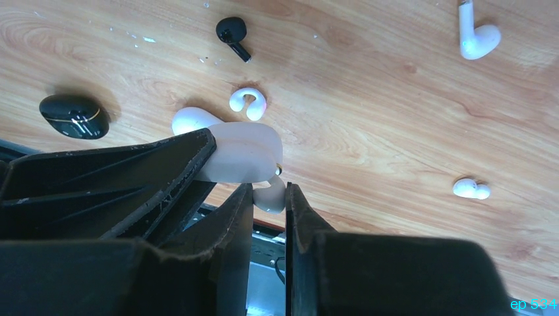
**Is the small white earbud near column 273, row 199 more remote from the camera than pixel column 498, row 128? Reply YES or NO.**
NO

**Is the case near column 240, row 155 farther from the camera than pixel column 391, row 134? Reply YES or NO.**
NO

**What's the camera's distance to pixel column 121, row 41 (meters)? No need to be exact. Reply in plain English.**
The depth is 0.20 m.

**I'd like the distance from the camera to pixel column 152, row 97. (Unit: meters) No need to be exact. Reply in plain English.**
Its depth is about 0.24 m.

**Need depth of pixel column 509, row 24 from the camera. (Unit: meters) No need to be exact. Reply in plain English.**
0.15 m.

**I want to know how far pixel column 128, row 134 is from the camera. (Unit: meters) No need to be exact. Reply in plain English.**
Close to 0.28 m.

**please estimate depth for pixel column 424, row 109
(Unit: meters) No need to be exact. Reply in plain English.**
The camera is 0.20 m from pixel column 424, row 109.

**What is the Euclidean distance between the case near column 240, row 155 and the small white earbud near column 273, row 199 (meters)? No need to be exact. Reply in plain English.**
Somewhere around 0.03 m.

